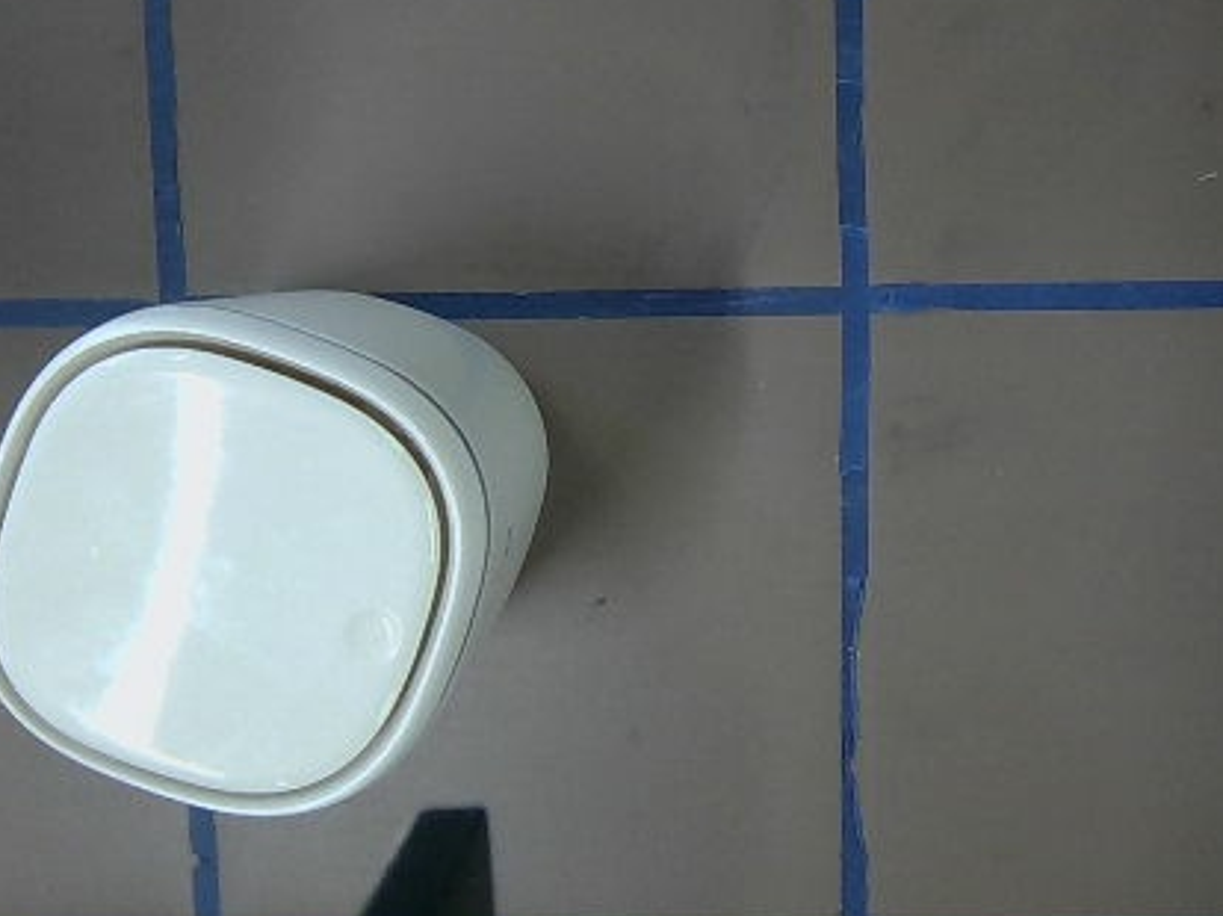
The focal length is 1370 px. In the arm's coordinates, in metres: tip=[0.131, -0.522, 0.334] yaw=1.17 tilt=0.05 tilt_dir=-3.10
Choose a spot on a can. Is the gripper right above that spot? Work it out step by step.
Can: at (231, 583)
Going straight down, the gripper lands at: (856, 452)
Error right in the image ≈ -0.167 m
Error up in the image ≈ -0.013 m
Image right, in the arm's axes = (cos(yaw), sin(yaw)) = (cos(1.17), sin(1.17)) = (0.390, 0.921)
Image up, in the arm's axes = (-sin(yaw), cos(yaw)) = (-0.921, 0.390)
Move = error right × image right + error up × image up = -0.167 × (0.390, 0.921) + (-0.013) × (-0.921, 0.390) = (-0.053, -0.159) m
Goal = tip + move = (0.131, -0.522) + (-0.053, -0.159) = (0.078, -0.681) m
Distance to move = √((-0.053)² + (-0.159)²) = 0.168 m
Lined up (within 0.02 m)? 0.168 ≥ 0.02, so no
